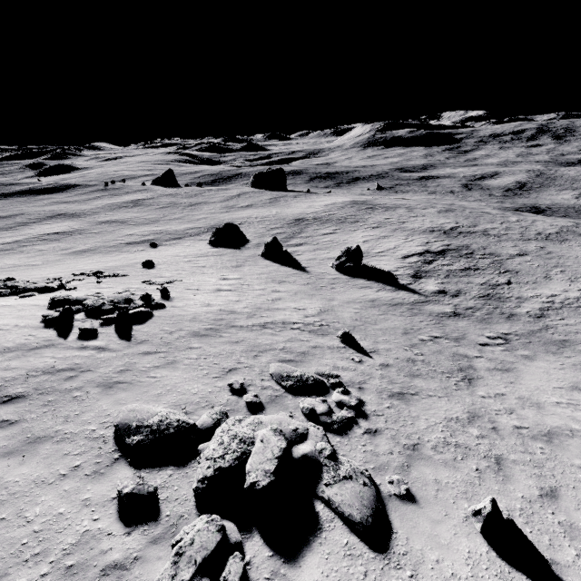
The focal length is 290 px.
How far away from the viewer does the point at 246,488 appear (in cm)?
580

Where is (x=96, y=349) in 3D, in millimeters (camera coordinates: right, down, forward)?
(-7177, 2202, 10758)

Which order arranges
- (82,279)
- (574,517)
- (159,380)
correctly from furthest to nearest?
(82,279) → (159,380) → (574,517)

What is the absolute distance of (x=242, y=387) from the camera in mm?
9508

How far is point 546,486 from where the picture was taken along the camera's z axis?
7.09 meters

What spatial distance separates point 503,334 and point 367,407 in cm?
1115

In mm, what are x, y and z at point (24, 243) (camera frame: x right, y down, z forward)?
(-42590, -7499, 46594)

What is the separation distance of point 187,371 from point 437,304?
16.3m

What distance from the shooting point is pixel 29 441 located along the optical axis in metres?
6.65

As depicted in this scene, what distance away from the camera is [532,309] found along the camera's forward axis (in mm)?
18859

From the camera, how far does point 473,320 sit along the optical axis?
1727 centimetres

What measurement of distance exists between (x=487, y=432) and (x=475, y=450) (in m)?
1.12

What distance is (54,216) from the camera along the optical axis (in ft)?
225

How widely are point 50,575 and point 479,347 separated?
53.9ft

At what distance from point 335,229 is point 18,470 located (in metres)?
38.4

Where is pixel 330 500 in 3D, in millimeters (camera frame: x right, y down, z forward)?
(835, 4343, 6004)

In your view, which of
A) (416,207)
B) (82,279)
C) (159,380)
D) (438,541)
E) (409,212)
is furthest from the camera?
(416,207)

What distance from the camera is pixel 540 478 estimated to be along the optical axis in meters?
7.28

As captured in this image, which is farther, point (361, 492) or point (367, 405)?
point (367, 405)

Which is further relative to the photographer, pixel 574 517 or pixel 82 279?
pixel 82 279

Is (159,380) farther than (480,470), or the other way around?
(159,380)

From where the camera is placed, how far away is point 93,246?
1677 inches

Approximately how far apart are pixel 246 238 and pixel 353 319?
2744 cm
